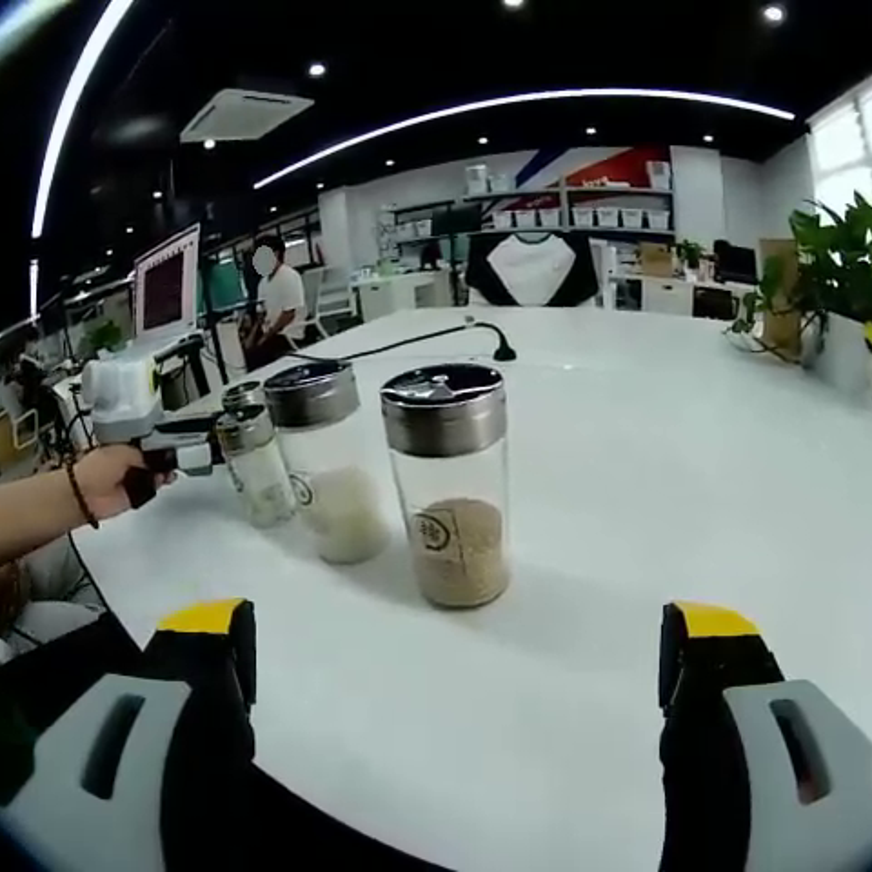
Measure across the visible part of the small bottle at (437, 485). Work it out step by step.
Physical span ≈ 4.8 cm
Edge pixels: (398, 486), (505, 484)
Apparent span = √((505 − 398)² + (486 − 484)²) = 107 px
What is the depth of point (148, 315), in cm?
69.1
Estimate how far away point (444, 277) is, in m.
4.13
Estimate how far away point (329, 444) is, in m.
0.20
